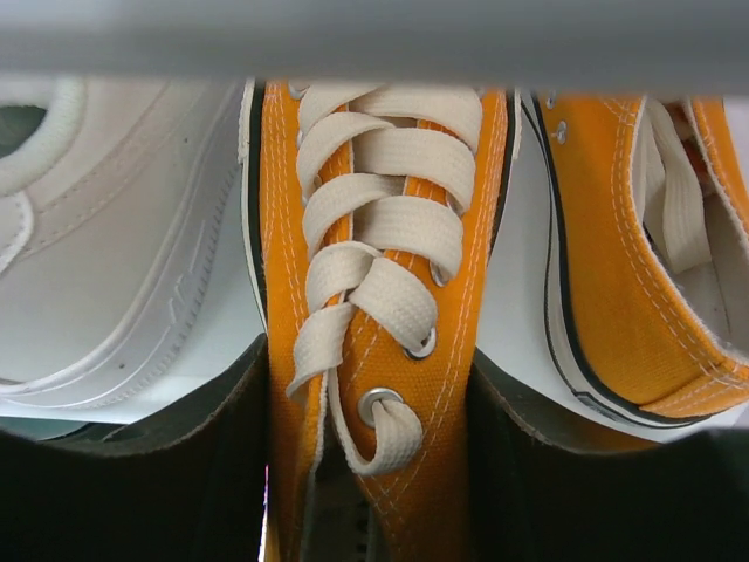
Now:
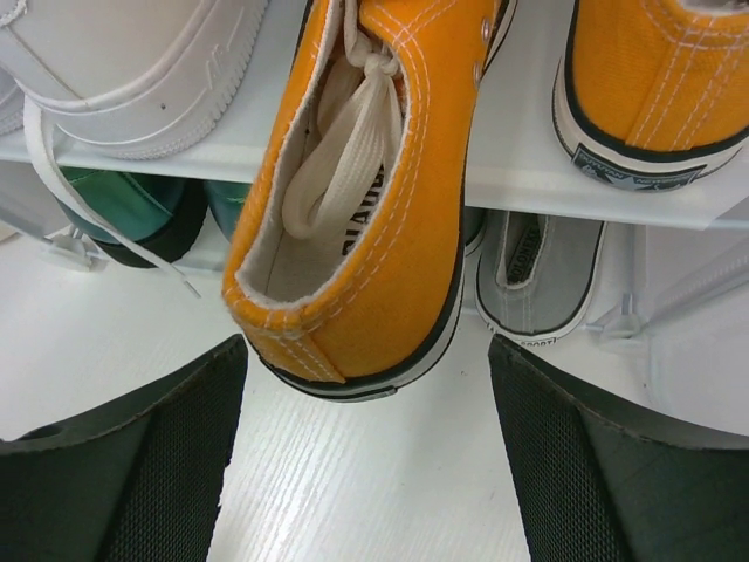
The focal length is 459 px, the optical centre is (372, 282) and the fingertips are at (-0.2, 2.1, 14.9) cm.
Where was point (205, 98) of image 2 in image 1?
[169, 334]
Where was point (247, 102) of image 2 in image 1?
[214, 314]
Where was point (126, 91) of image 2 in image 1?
[79, 367]
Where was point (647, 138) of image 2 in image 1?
[664, 412]
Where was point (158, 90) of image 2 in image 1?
[117, 354]
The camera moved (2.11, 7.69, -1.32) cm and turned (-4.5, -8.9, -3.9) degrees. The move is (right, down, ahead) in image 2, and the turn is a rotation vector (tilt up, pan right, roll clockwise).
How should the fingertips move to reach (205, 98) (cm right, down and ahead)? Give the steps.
Same point in image 1: (169, 334)
Lens distortion: small
Without the rotation = (169, 334) rotated by (4.5, 8.9, 3.9) degrees = (248, 285)
Parallax in y = 285 - 98 = 187 px
Pixels from centre = 285 - 282 = 3 px
Depth = (focal length × move down - pixels from centre × move ahead) / parallax = (459 × 7.69 - 3 × (-1.32)) / 187 = (3529.71 - (-3.96)) / 187 = 3533.67 / 187 = 18.9 cm
Right of the camera = (x - centre x) × depth / focal length = (205 - 372) × 18.9 / 459 = -6.9 cm
Down from the camera = (y - centre y) × depth / focal length = (98 - 282) × 18.9 / 459 = -7.6 cm
From the fingertips = (right, down, depth) - fingertips = (-6.9, -7.6, 18.9) - (-0.2, 2.1, 14.9) = (-6.7, -9.7, 4.0) cm
If I closed now, would that point be between the fingertips? no
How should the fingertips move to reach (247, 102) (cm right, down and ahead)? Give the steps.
Same point in image 1: (214, 314)
Lens distortion: small
Without the rotation = (214, 314) rotated by (4.5, 8.9, 3.9) degrees = (290, 269)
Parallax in y = 269 - 102 = 167 px
Pixels from centre = 269 - 282 = -13 px
Depth = (focal length × move down - pixels from centre × move ahead) / parallax = (459 × 7.69 - (-13) × (-1.32)) / 167 = (3529.71 - 17.16) / 167 = 3512.55 / 167 = 21.0 cm
Right of the camera = (x - centre x) × depth / focal length = (247 - 372) × 21.0 / 459 = -5.7 cm
Down from the camera = (y - centre y) × depth / focal length = (102 - 282) × 21.0 / 459 = -8.2 cm
From the fingertips = (right, down, depth) - fingertips = (-5.7, -8.2, 21.0) - (-0.2, 2.1, 14.9) = (-5.5, -10.3, 6.1) cm
If I closed now, would that point be between the fingertips? no
